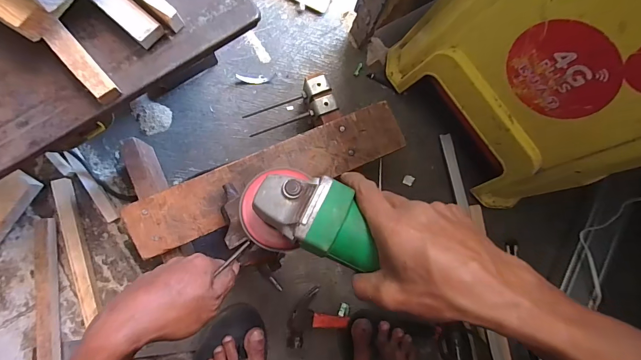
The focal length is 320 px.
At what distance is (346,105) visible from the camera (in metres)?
0.61

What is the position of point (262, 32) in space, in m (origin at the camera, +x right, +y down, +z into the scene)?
(-0.107, -0.274, 0.603)

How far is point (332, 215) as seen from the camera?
0.28 metres

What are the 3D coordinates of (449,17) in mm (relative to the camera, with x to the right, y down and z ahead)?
(181, -228, 455)

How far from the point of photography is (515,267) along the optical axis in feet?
0.79

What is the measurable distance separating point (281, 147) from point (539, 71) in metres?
0.34

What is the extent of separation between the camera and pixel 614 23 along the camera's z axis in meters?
0.30

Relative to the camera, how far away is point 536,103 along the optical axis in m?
0.41

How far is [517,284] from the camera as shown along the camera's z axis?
9.04 inches

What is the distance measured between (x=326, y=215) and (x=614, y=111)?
330 millimetres

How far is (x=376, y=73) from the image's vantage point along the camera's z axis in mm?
618

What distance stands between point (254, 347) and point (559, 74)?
560 millimetres

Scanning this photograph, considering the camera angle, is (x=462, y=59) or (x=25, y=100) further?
(x=462, y=59)

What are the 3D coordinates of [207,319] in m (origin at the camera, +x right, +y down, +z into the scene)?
(-0.107, 0.131, 0.306)

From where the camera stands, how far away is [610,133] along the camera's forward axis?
14.14 inches

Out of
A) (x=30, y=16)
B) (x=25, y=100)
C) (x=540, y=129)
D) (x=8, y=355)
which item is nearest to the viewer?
(x=30, y=16)

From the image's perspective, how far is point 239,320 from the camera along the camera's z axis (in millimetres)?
532

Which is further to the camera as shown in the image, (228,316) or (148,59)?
(228,316)

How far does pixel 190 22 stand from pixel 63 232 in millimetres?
402

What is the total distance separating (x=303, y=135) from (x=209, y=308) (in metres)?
0.27

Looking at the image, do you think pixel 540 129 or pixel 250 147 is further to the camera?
pixel 250 147

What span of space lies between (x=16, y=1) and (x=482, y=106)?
20.95 inches

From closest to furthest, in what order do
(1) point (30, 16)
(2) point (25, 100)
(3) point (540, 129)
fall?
(1) point (30, 16) < (2) point (25, 100) < (3) point (540, 129)
